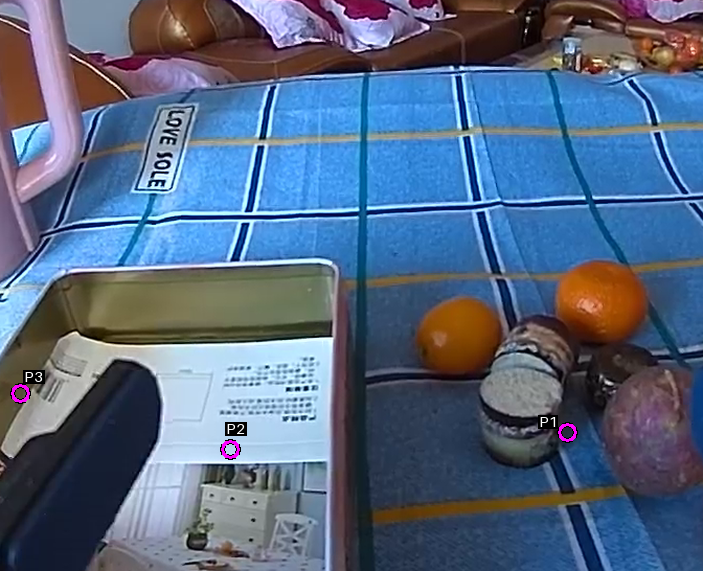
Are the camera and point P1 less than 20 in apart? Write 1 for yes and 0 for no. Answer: 1
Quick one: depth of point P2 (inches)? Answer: 10.4 in.
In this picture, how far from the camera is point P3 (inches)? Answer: 10.4 in.
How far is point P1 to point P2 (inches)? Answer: 5.6 in.
